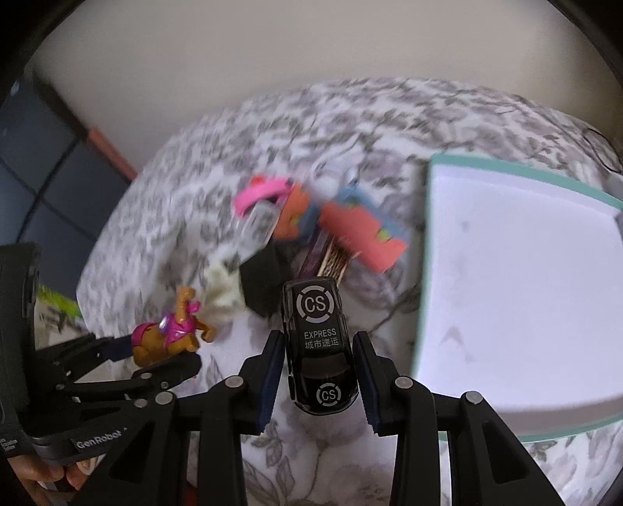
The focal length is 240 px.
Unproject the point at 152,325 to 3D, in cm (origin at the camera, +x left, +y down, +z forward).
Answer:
(12.6, 3.9, 15.0)

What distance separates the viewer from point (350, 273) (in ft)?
0.654

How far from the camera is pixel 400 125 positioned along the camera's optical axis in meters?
0.261

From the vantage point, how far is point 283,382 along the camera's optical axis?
6.95 inches

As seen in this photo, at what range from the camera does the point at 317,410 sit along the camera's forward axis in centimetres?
9.7

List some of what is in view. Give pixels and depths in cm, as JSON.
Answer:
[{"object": "tray", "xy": [518, 280], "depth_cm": 14.2}, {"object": "toy car", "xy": [317, 343], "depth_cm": 10.0}]

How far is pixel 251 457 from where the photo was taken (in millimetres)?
154

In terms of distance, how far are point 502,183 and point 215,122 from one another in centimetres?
64.9

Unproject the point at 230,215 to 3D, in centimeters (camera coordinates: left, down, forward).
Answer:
(11.0, -7.6, 28.7)

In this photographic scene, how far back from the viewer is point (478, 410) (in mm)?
57

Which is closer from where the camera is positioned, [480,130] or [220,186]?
[480,130]

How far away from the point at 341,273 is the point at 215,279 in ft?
0.395

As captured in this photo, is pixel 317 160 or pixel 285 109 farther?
pixel 285 109

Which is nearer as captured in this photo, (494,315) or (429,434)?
(429,434)

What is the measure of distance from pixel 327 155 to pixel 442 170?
144 mm

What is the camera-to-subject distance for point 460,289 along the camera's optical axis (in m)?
0.159

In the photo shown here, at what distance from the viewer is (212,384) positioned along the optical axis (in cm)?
19.6

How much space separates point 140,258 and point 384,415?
0.438 m
